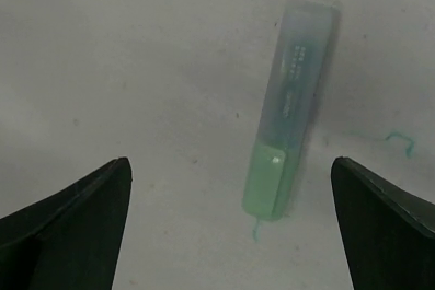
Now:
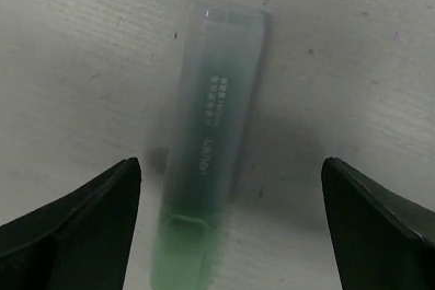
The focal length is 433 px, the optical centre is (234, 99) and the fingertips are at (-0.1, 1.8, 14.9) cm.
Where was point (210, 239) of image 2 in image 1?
[287, 167]
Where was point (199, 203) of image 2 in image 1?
[282, 138]
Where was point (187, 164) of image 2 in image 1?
[274, 109]
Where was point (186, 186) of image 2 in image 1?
[272, 125]
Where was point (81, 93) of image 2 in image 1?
[210, 62]
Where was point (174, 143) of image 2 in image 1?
[266, 94]
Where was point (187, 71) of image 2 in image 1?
[279, 46]
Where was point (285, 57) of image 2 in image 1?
[347, 39]
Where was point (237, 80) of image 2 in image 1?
[312, 52]
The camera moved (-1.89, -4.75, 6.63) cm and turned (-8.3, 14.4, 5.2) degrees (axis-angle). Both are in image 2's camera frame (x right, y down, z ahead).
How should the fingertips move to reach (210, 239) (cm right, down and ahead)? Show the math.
In image 1: (287, 167)
Lens distortion: small
With the camera's turn undone = (287, 167) rotated by (8.3, -14.4, -5.2) degrees = (181, 103)
Disparity in y = 103 - 239 = -136 px
Pixels from centre = 103 - 99 = 4 px
Depth = (focal length * move down - pixels from centre * move ahead) / disparity = (433 * (-4.75) - 4 * 6.63) / (-136) = (-2056.75 - 26.52) / (-136) = -2083.27 / (-136) = 15.3 cm
Right of the camera = (x - centre x) * depth / focal length = (210 - 234) * 15.3 / 433 = -0.8 cm
Down from the camera = (y - centre y) * depth / focal length = (239 - 99) * 15.3 / 433 = 4.9 cm
Offset = (right, down, depth) - fingertips = (-0.8, 4.9, 15.3) - (-0.1, 1.8, 14.9) = (-0.7, 3.1, 0.4) cm
Would closing now pinch that exact spot? no
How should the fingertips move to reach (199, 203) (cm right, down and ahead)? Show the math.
In image 1: (282, 138)
Lens distortion: small
With the camera's turn undone = (282, 138) rotated by (8.3, -14.4, -5.2) degrees = (173, 75)
Disparity in y = 75 - 203 = -128 px
Pixels from centre = 75 - 99 = -24 px
Depth = (focal length * move down - pixels from centre * move ahead) / disparity = (433 * (-4.75) - (-24) * 6.63) / (-128) = (-2056.75 - (-159.12)) / (-128) = -1897.63 / (-128) = 14.8 cm
Right of the camera = (x - centre x) * depth / focal length = (199 - 234) * 14.8 / 433 = -1.2 cm
Down from the camera = (y - centre y) * depth / focal length = (203 - 99) * 14.8 / 433 = 3.6 cm
Offset = (right, down, depth) - fingertips = (-1.2, 3.6, 14.8) - (-0.1, 1.8, 14.9) = (-1.1, 1.8, -0.1) cm
Would closing now pinch that exact spot? maybe
